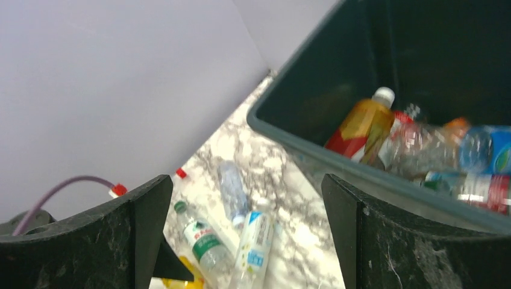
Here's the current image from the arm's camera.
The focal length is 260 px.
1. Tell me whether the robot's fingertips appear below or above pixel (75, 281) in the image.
Above
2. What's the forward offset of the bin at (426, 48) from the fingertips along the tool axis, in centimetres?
About 25.6 centimetres
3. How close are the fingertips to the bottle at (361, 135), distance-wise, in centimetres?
About 26.4 centimetres
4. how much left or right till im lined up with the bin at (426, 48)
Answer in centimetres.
Right by 25.0 centimetres
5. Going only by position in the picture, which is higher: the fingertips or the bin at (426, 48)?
The bin at (426, 48)
